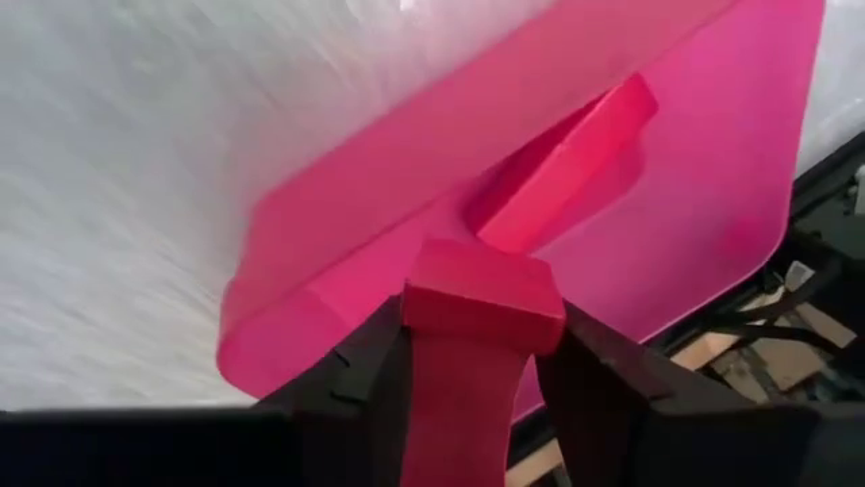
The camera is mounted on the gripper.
Operator: Specify the displacement of the fingertips to the red tray at (x=676, y=203), resolved along the gripper's left-right, up-down and forward-back axes. Reply in plain English.
Robot: Seen from the gripper's frame, the fingertips reach the red tray at (x=676, y=203) by moving 10.7 cm right, 0.1 cm up and 10.7 cm forward.
Operator: Robot, how far are your fingertips from the red block at (x=477, y=333)? Reply in plain English.
Robot: Right now, the red block at (x=477, y=333) is 2.5 cm from the gripper tips.
